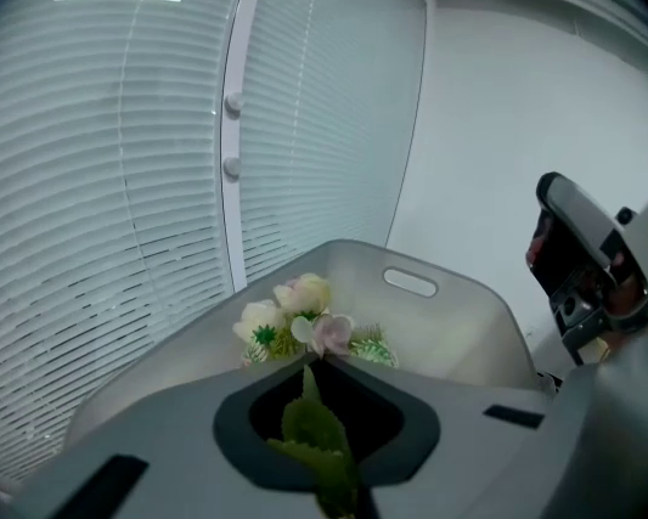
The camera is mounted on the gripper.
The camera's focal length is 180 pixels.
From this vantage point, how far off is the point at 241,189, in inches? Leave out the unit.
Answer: 12.5
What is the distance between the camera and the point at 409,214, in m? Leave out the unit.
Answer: 1.197
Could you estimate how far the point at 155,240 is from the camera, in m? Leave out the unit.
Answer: 0.225
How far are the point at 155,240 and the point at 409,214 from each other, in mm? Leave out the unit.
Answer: 1324
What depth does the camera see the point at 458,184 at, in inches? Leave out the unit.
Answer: 39.7
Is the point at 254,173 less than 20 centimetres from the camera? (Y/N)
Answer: N
